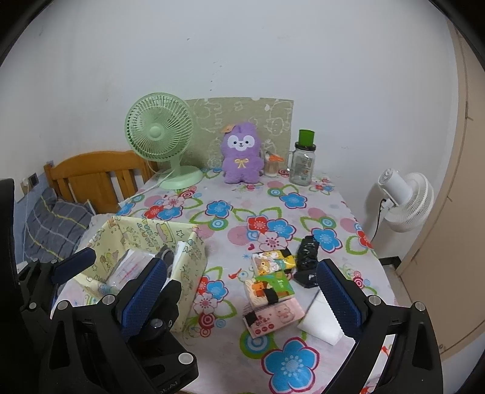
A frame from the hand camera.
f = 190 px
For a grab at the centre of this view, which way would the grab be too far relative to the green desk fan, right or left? right
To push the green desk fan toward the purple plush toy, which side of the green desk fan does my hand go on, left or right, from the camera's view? left
